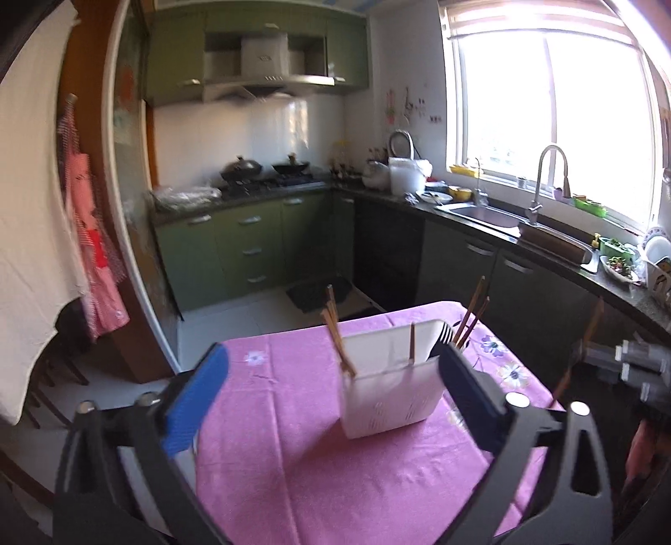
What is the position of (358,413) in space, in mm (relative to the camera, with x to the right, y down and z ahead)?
(30, 162, 270)

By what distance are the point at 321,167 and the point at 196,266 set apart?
1.40 meters

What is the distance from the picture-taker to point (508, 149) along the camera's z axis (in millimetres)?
1167

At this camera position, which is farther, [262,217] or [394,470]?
[262,217]

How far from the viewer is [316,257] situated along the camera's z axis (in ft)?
6.60

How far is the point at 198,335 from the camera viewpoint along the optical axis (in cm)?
154.6

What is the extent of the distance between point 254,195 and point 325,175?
0.75 meters

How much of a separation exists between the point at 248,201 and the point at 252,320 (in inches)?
31.57

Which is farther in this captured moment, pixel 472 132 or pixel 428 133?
pixel 428 133

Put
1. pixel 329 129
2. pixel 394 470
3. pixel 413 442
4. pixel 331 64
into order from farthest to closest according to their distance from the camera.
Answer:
pixel 329 129 > pixel 331 64 > pixel 413 442 > pixel 394 470

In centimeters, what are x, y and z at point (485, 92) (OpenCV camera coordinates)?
(97.6, -116.5, 112.1)

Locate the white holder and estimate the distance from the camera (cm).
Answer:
[390,403], 27.1 cm

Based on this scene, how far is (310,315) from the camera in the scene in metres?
1.74

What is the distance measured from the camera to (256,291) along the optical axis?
1.89 metres

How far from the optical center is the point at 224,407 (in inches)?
13.89

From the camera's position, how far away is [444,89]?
1267 millimetres

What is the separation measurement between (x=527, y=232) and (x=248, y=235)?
5.209 ft

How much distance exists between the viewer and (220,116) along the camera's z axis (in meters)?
1.64
